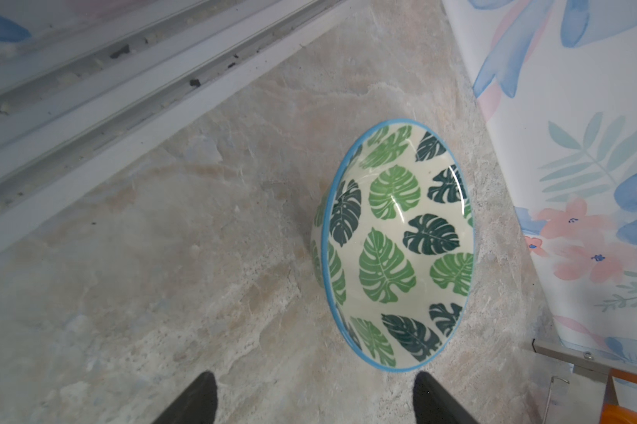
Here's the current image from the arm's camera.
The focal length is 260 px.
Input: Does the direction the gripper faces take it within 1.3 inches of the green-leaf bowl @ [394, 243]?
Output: no
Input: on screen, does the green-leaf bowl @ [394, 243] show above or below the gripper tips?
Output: The green-leaf bowl @ [394, 243] appears above the gripper tips in the image.
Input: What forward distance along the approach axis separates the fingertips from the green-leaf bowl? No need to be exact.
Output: Close to 4 inches.
